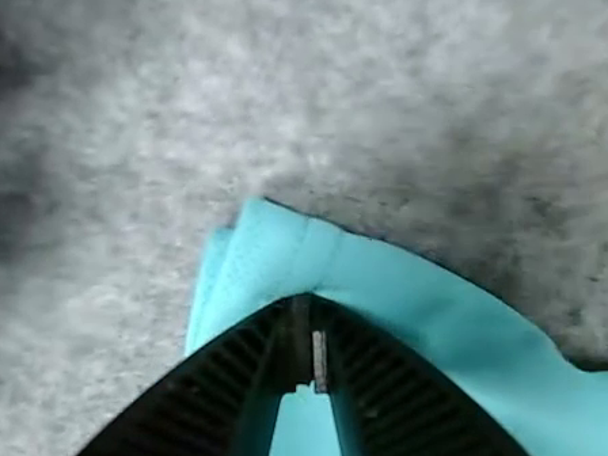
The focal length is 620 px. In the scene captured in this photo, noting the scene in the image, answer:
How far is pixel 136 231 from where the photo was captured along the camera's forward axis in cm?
12.2

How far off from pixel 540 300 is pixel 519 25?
0.185 ft

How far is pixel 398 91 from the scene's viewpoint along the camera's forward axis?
0.106m

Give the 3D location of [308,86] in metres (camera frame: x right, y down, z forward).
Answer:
(0.001, -0.025, 0.106)

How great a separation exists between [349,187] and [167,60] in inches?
1.54

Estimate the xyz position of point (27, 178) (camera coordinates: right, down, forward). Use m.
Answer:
(-0.051, -0.009, 0.118)

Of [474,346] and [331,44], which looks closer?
[331,44]

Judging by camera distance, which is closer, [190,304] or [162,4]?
[162,4]

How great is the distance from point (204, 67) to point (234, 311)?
0.048 meters

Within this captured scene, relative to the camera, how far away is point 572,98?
0.343 feet

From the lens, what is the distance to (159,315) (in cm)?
13.2

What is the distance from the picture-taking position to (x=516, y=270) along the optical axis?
0.401 feet

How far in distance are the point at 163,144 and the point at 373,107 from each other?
3.9 cm

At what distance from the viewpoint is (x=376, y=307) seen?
0.121 metres

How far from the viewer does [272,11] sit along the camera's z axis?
0.329 feet

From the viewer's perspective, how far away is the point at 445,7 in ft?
0.323
